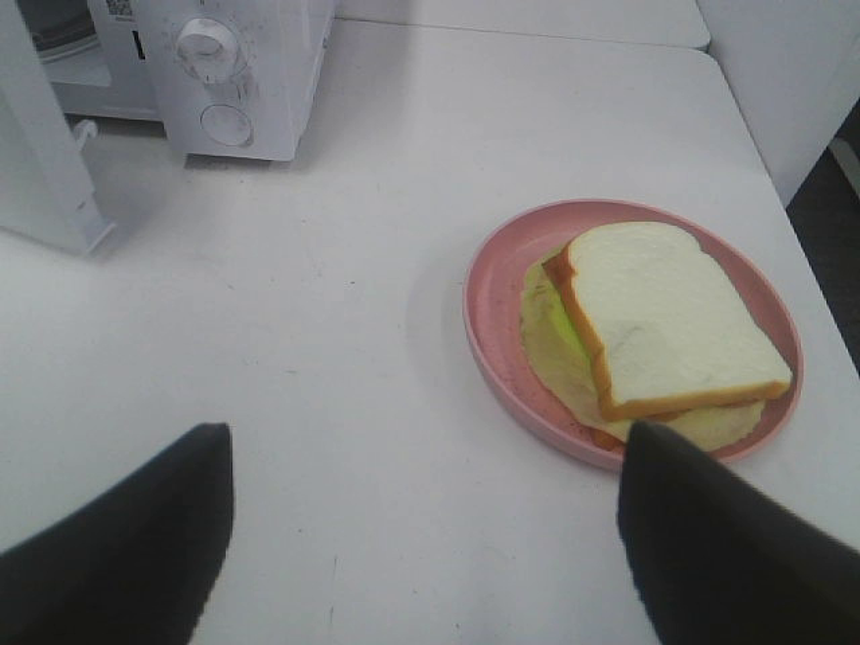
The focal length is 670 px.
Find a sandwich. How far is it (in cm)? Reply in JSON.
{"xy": [637, 328], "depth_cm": 38.7}
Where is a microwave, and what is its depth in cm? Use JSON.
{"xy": [222, 70], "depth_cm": 43.5}
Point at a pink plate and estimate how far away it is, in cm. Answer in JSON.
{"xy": [542, 229], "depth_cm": 47.9}
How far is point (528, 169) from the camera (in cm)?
55.3
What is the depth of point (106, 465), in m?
0.37
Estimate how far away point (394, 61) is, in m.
0.64
